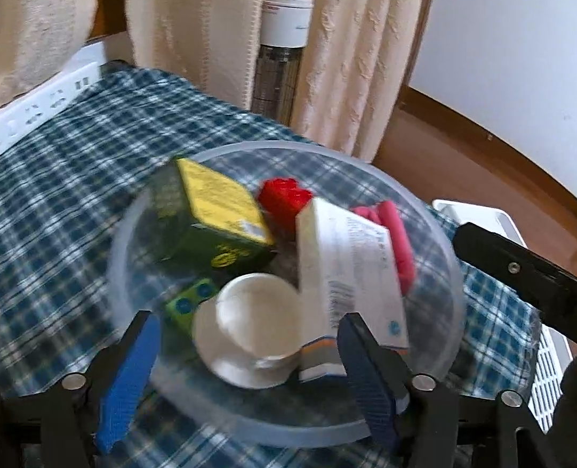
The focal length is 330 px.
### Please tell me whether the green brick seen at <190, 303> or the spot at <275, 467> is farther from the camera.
Looks like the green brick seen at <190, 303>.

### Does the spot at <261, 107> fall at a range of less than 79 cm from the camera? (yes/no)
Yes

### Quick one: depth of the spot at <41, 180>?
It's 24.0 cm away.

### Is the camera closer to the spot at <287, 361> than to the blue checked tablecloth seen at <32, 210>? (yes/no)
Yes

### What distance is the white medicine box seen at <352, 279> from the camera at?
Somewhere near 17.2 cm.

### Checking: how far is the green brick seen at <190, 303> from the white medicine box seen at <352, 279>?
Straight line: 9.1 cm.

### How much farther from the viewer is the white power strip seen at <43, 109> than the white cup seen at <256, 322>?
Roughly 13.4 cm.

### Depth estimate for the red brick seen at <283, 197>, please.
Looks like 23.1 cm.

